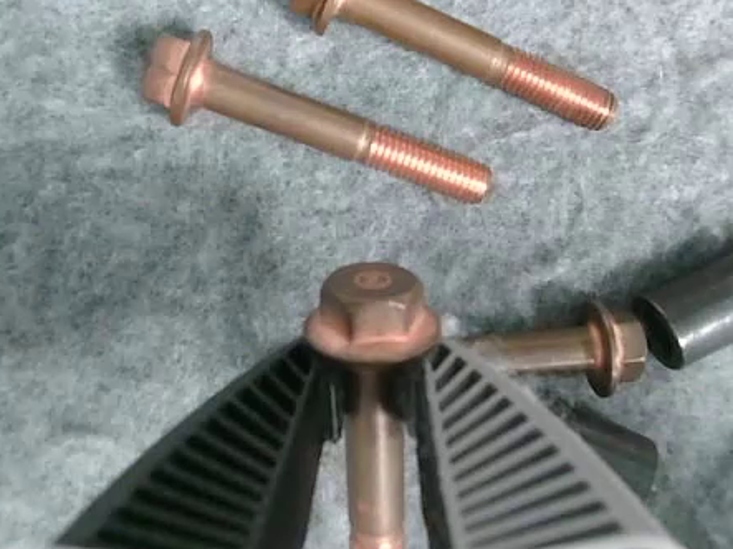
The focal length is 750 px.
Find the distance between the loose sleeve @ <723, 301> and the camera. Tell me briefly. 0.158 m, roughly.
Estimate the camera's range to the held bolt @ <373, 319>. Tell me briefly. About 0.112 m.
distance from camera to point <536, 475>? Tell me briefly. It's about 0.089 m away.
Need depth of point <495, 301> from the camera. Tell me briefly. The camera is 0.166 m from point <495, 301>.
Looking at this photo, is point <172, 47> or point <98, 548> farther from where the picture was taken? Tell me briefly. My answer is point <172, 47>.
